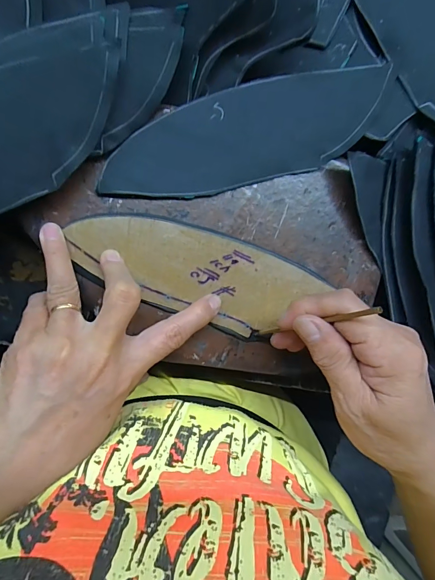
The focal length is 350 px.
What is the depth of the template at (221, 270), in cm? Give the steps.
Edges: (64, 228), (288, 307)
Physical size ≈ 17.1 cm
Size in pixels = sqrt((288 - 64)^2 + (307 - 228)^2) = 238 px
Distance from the camera = focal length * physical size / size in pixels = 350 * 17.1 / 238 = 25.1 cm
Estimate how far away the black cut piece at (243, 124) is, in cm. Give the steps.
Edges: (103, 168), (380, 99)
Physical size ≈ 20.2 cm
Size in pixels = sqrt((380 - 103)^2 + (168 - 99)^2) = 285 px
Distance from the camera = focal length * physical size / size in pixels = 350 * 20.2 / 285 = 24.8 cm
